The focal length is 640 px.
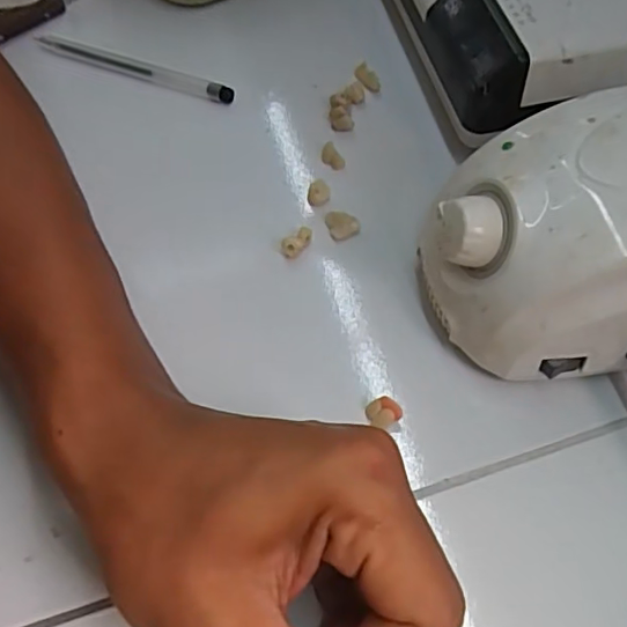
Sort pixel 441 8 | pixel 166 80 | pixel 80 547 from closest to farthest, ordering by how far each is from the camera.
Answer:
1. pixel 80 547
2. pixel 441 8
3. pixel 166 80

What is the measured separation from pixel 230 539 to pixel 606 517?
0.154 m

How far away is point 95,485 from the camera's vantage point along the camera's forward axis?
0.205 metres

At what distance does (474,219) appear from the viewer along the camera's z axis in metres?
0.243

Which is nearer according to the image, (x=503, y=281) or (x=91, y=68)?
(x=503, y=281)

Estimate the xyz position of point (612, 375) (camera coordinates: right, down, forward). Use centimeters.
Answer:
(13.4, 2.8, 27.3)

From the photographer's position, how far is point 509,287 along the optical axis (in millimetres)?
243

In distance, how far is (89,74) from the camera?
16.26 inches

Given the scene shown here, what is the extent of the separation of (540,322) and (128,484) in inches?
6.14

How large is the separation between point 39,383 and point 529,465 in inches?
7.38

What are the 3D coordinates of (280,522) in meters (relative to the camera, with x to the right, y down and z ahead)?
(-0.009, 0.060, 0.187)

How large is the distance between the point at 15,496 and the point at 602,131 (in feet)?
0.897

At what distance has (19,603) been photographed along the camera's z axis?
0.253 meters

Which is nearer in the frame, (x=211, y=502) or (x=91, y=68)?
(x=211, y=502)

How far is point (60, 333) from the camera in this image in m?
0.235

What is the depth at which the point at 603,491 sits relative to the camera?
0.827ft

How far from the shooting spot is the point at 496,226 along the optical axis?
0.813ft

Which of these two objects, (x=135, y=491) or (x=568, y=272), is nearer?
(x=135, y=491)

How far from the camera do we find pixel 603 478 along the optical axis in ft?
0.834

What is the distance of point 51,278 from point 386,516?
149 mm

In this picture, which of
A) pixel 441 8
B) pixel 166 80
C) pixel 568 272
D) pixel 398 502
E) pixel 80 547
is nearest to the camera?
pixel 398 502

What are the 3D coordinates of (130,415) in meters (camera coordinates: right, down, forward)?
(-0.058, 0.033, 0.219)
